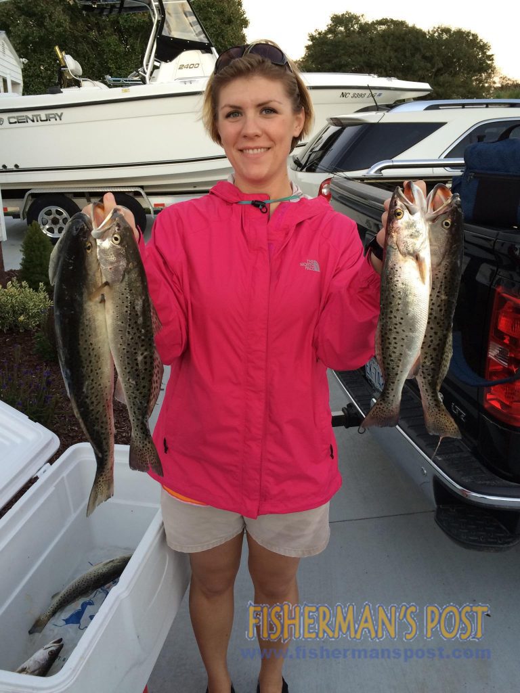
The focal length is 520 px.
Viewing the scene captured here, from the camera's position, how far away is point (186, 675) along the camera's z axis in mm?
2398

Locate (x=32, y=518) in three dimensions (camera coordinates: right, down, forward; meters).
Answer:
(-1.00, 0.76, 2.31)

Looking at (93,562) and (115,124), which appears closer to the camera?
(93,562)

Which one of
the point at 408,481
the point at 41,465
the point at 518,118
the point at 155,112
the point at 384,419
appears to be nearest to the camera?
the point at 384,419

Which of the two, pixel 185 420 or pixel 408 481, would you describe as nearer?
pixel 185 420

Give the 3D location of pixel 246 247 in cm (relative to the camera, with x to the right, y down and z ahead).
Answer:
(-5, -33, 177)

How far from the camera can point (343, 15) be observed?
43062 mm

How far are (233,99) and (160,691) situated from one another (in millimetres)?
2463

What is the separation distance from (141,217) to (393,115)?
506 cm

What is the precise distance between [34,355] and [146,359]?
4.08 metres

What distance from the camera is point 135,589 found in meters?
1.81

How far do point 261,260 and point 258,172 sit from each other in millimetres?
307

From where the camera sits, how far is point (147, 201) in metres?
9.79

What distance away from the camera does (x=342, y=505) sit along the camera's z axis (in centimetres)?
350

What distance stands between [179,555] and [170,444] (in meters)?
0.60

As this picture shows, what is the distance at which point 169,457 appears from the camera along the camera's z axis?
1.92 meters

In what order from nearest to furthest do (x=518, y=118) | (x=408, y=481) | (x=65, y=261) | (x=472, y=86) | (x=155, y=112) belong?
(x=65, y=261)
(x=408, y=481)
(x=518, y=118)
(x=155, y=112)
(x=472, y=86)

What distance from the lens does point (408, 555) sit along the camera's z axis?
3.07 m

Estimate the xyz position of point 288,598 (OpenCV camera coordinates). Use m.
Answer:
(0.12, 1.04, 2.15)

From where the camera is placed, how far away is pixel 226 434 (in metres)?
1.83

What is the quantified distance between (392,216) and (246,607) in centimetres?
225

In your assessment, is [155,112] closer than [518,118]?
No

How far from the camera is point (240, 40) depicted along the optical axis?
102 ft
